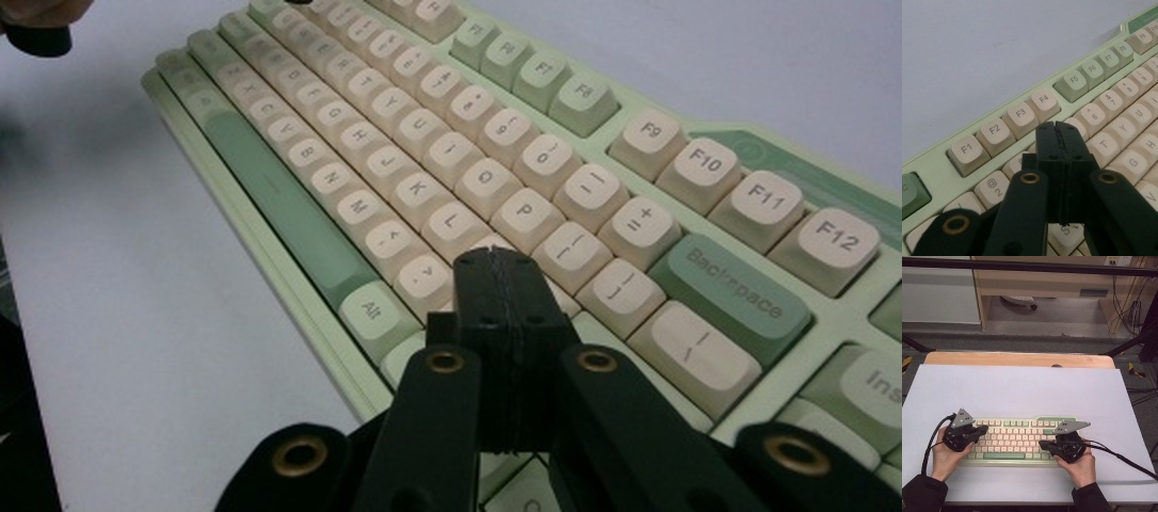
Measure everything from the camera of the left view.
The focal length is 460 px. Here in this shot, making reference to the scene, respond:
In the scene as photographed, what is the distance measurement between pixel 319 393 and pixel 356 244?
52mm

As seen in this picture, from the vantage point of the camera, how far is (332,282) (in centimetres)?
14.7

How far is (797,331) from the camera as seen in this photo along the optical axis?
0.113 metres

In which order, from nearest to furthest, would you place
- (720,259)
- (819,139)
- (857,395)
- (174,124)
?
1. (857,395)
2. (720,259)
3. (819,139)
4. (174,124)

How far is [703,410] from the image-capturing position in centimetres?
11.2

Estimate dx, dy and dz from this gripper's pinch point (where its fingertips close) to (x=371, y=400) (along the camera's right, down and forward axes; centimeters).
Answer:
(-3.1, 3.4, 1.8)

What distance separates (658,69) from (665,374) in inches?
6.16

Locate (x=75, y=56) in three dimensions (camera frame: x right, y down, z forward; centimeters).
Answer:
(-25.2, -13.4, 30.9)

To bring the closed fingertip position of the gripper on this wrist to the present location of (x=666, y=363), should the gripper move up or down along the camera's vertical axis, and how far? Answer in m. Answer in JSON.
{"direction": "down", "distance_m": 0.021}

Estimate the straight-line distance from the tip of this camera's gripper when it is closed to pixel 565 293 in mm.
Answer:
32

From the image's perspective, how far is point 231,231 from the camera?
0.203 metres

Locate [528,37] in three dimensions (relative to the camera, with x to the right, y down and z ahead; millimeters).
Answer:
(31, -85, 180)

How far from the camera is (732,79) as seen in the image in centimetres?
20.2

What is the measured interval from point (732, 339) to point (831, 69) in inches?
6.19

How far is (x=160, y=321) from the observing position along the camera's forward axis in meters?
0.184

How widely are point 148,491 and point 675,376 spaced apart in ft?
0.542

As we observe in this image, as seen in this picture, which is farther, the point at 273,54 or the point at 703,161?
the point at 273,54

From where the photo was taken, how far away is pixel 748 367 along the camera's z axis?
110 mm

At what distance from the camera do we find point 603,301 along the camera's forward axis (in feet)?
0.416

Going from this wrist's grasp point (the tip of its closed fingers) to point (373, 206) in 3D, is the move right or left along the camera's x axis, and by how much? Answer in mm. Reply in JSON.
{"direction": "left", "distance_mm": 35}

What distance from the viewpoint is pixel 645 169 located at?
145 millimetres

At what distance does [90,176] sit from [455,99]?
20.2 centimetres

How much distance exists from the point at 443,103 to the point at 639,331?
109 mm

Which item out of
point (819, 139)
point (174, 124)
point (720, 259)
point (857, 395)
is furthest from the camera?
point (174, 124)

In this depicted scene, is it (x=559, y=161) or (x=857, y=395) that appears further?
(x=559, y=161)

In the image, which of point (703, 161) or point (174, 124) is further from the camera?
point (174, 124)

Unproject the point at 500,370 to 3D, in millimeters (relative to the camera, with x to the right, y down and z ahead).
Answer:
(8, 18, 72)
